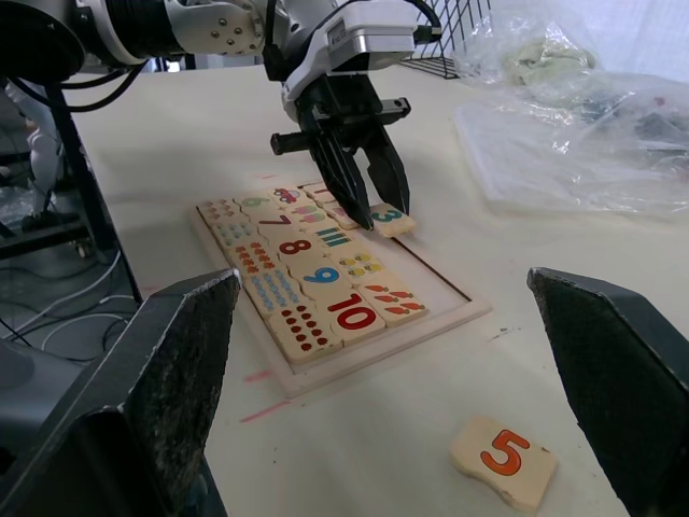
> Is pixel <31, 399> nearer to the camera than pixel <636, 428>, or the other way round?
pixel <636, 428>
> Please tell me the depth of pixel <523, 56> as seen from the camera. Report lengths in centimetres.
62.3cm
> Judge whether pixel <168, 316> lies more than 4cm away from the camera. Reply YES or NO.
YES
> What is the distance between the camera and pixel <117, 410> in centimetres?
5.4cm
